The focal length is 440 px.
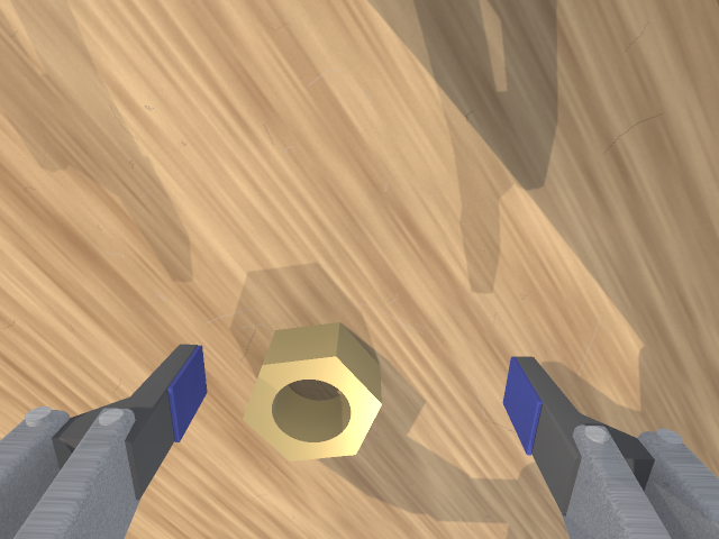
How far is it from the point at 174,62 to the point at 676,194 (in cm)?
14.7

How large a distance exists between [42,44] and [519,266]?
14.9 centimetres

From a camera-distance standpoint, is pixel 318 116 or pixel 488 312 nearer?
pixel 318 116

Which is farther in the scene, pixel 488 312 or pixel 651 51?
pixel 488 312

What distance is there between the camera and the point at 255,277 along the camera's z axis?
0.14 meters

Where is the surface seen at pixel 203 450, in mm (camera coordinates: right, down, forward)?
(-61, 71, 170)

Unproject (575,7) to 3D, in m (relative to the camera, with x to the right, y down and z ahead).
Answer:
(0.055, -0.066, 0.111)

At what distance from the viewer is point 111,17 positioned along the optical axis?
4.45 inches

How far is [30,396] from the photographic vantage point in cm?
16.1

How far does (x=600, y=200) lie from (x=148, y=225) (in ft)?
0.45

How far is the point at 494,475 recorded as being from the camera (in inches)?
6.80

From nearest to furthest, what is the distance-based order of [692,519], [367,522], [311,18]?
[692,519] < [311,18] < [367,522]

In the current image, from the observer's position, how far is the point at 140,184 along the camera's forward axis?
13.0 cm

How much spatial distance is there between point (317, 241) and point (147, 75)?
2.55 inches

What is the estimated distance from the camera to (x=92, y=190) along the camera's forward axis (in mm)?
131

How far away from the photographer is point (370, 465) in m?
0.17

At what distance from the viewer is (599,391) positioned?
15.6 cm
